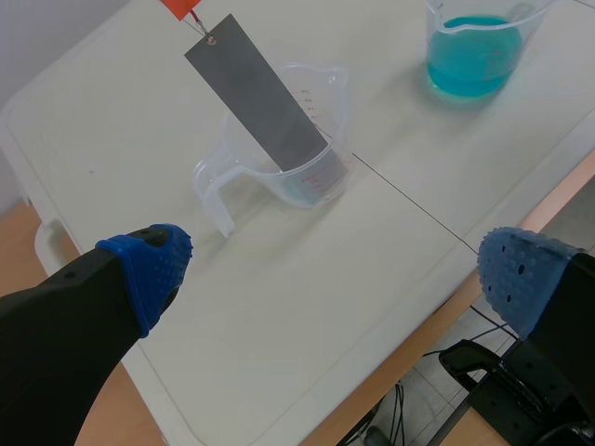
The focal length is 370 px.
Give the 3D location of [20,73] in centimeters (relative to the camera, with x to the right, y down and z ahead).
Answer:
(-44.4, -25.0, 57.6)

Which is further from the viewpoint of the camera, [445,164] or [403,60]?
[403,60]

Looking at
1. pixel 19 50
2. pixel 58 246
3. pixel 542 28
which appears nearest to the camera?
pixel 542 28

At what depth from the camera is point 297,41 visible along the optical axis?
400 mm

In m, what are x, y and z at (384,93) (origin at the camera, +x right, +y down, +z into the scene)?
(0.081, -0.133, 0.351)

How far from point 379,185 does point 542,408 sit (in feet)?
1.006

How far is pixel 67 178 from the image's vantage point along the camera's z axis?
1.311ft

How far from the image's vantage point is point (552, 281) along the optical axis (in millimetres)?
80

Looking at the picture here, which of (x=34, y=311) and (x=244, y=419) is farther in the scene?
(x=244, y=419)

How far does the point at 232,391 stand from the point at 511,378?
313 millimetres

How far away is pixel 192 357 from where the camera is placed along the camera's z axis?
0.976ft

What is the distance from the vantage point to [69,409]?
7.2cm

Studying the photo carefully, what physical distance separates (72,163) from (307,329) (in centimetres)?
32.4

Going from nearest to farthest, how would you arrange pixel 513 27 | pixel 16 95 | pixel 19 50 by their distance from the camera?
pixel 513 27 < pixel 16 95 < pixel 19 50

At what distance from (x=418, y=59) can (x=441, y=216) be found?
167 millimetres

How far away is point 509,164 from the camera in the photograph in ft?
0.979

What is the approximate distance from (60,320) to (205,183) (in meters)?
0.217

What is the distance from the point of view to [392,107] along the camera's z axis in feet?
1.128

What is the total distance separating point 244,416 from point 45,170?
0.352 meters

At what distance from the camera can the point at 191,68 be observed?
0.421 metres

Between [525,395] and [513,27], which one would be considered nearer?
[513,27]

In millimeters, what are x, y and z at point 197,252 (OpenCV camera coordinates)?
(-93, 20, 333)

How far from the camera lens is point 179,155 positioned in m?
0.379
